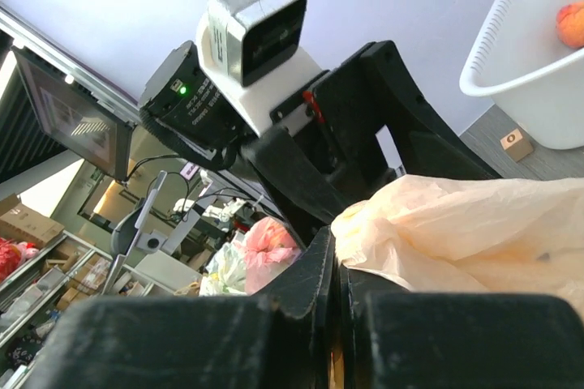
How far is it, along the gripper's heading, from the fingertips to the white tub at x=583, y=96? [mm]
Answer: roughly 225 millimetres
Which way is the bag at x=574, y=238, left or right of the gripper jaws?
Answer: right
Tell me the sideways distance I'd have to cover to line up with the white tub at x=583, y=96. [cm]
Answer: 25.0 centimetres right
